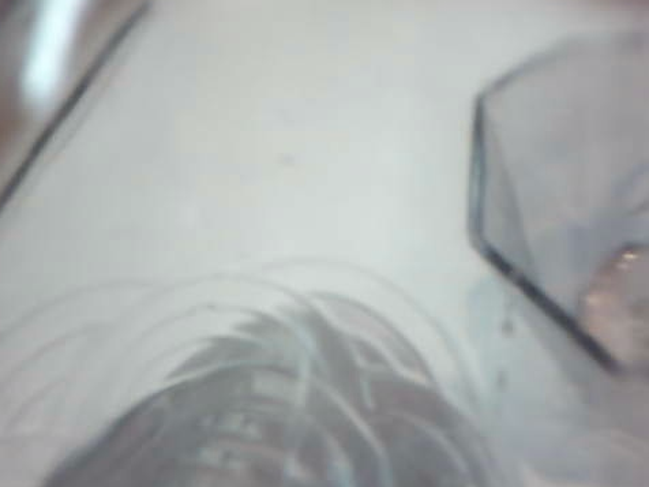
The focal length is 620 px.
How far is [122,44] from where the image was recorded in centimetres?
36.1

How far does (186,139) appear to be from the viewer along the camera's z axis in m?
0.309

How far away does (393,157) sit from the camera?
0.821 ft

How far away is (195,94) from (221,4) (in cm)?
6.1

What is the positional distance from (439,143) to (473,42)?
4.7 cm

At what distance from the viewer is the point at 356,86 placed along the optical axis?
0.274m

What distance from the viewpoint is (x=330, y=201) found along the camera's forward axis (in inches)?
10.07

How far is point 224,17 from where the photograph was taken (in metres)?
0.337

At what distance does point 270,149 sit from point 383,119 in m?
0.055

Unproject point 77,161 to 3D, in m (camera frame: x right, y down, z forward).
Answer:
(-0.136, -0.045, 0.335)

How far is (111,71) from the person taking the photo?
0.356 m

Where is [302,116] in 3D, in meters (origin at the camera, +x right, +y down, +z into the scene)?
(-0.010, -0.058, 0.282)

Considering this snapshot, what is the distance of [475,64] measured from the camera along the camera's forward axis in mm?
248

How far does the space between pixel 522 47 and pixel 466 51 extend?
0.022m

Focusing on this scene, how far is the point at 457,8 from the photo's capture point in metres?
0.264

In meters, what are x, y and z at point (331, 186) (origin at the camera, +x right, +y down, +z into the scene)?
(0.003, -0.024, 0.259)
